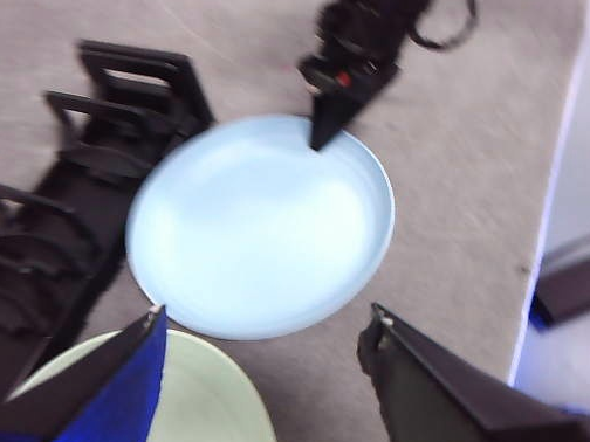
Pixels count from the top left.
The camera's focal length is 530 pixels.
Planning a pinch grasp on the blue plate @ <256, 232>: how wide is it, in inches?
8.1
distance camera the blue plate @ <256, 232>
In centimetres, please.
42.0
